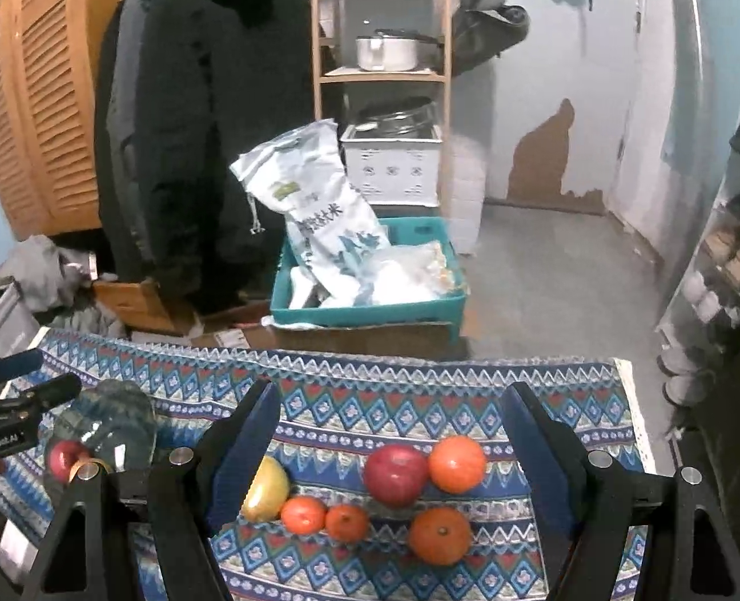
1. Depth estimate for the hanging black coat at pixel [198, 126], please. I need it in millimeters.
548 millimeters
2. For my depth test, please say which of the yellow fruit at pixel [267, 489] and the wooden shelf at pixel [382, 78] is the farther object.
the wooden shelf
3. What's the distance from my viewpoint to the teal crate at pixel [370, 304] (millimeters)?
636 millimeters
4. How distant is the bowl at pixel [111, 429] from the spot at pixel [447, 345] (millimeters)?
627 millimeters
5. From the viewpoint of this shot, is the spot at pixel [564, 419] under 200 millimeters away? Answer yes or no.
no
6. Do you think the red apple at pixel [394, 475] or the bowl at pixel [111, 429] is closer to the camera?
the red apple
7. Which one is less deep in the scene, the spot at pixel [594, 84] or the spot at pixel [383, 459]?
the spot at pixel [383, 459]
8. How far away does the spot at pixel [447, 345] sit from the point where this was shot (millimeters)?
677 millimeters
